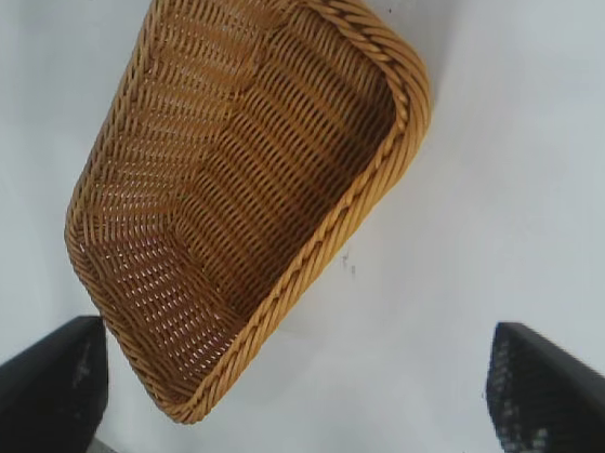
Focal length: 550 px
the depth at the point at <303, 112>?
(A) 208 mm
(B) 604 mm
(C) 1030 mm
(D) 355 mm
D
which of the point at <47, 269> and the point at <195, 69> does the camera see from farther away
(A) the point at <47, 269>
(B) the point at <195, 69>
A
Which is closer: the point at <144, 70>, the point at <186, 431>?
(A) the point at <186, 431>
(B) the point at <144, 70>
B
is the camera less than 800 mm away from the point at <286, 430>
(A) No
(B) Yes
B
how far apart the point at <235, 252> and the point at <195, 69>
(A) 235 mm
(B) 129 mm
B
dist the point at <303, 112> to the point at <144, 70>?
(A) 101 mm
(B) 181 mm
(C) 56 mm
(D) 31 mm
A
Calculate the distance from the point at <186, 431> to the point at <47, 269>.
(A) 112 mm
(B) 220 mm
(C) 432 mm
B
